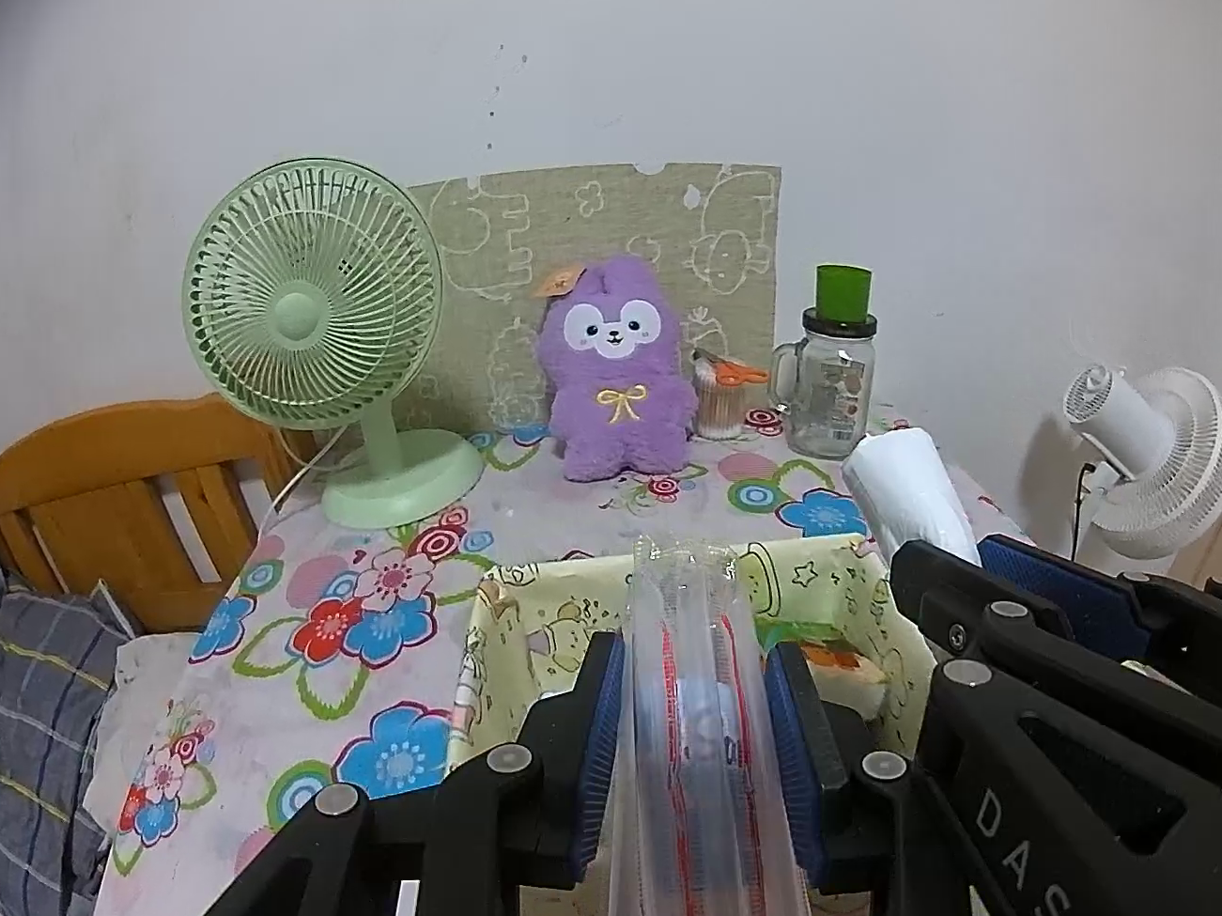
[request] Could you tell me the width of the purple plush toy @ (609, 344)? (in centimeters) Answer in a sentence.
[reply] The physical width of the purple plush toy @ (609, 344) comes out to 12.0 cm.
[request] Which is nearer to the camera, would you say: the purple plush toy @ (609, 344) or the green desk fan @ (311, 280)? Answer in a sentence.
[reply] The nearer to the camera, of the purple plush toy @ (609, 344) and the green desk fan @ (311, 280), is the green desk fan.
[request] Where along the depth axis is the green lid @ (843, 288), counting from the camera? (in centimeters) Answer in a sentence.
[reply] Seen from the camera, the green lid @ (843, 288) lies at a depth of 48.4 cm.
